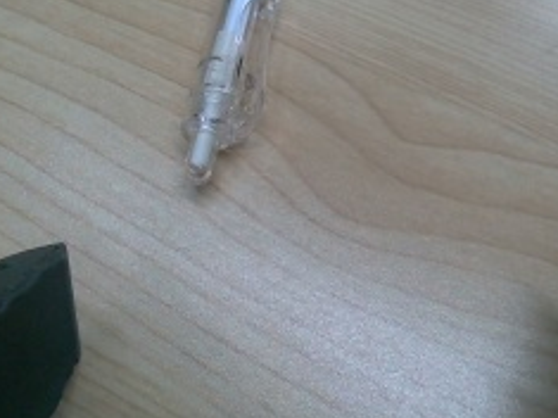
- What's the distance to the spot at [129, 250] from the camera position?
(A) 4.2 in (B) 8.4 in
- (A) 4.2 in
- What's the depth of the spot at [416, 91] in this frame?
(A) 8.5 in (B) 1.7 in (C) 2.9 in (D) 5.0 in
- (D) 5.0 in
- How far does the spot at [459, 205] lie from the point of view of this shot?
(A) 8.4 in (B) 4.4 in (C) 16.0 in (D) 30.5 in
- (B) 4.4 in
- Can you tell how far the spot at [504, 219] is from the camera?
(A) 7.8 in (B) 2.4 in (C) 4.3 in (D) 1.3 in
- (C) 4.3 in
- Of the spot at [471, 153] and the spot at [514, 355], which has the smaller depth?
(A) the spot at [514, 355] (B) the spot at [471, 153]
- (A) the spot at [514, 355]
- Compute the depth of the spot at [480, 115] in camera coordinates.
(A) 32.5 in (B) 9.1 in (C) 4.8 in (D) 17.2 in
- (C) 4.8 in
